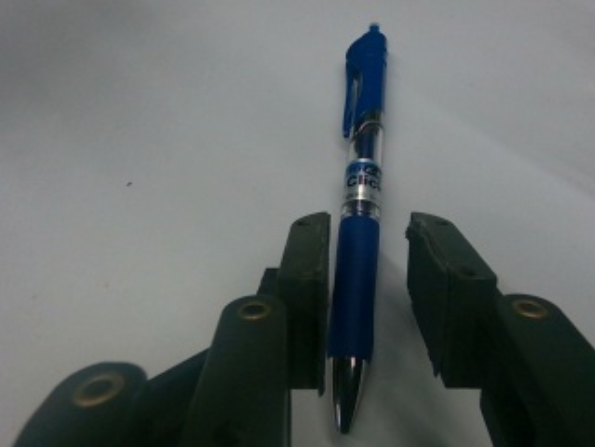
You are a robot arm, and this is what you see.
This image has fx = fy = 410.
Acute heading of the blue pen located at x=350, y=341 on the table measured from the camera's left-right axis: 83 deg
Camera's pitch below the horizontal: 58 deg
